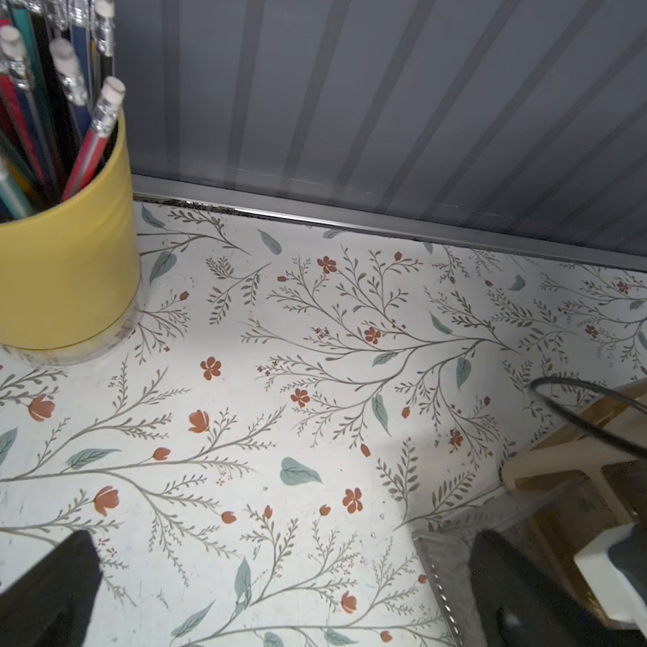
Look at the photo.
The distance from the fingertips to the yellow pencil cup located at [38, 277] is 15.2 centimeters.
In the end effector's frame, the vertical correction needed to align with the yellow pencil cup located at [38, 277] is 2.9 centimeters up.
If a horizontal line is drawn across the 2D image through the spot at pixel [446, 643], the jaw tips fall above it.
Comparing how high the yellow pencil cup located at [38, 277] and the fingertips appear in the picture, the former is higher.
